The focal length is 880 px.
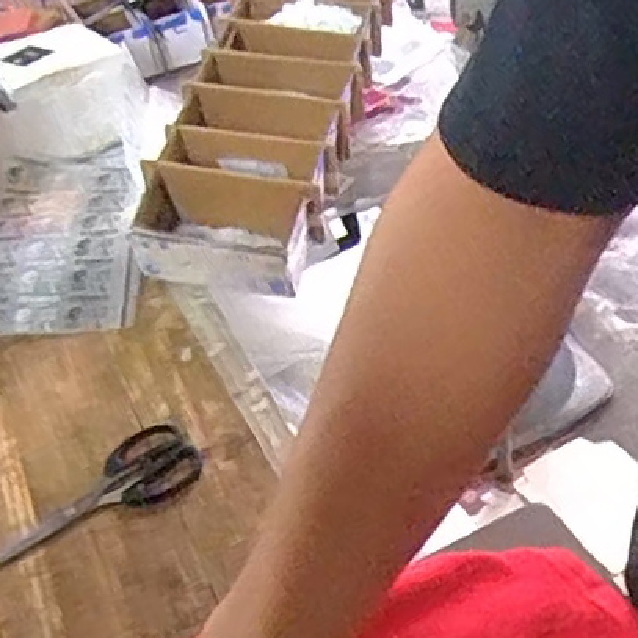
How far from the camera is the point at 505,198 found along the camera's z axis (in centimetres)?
32.2

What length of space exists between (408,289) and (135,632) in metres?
0.383

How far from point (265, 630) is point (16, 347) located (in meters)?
0.597

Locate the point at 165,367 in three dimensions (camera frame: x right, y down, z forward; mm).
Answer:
(-135, 42, 799)

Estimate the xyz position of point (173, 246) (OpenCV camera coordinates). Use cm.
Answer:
(-13.4, -6.8, 83.0)

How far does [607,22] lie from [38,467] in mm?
589

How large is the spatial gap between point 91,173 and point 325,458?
781 mm

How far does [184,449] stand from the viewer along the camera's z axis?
2.351ft

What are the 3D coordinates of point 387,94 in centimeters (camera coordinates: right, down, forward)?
(8.7, -28.2, 110.0)

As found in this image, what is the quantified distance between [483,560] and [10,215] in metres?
0.700

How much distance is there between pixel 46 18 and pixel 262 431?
70.6cm

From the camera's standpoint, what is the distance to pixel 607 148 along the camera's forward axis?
0.304 metres

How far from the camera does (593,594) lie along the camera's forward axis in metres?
0.418

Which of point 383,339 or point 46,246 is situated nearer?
point 383,339

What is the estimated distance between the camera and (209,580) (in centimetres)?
62.4

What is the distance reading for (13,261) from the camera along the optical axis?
0.906 meters

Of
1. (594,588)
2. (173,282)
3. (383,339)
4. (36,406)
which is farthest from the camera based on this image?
(173,282)

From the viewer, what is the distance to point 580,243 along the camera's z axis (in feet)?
1.085

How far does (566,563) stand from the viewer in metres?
0.431

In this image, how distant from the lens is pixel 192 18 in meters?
1.242

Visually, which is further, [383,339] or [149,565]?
[149,565]

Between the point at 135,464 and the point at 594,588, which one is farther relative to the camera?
the point at 135,464

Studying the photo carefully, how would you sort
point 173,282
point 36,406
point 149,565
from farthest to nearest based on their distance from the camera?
point 173,282 > point 36,406 > point 149,565
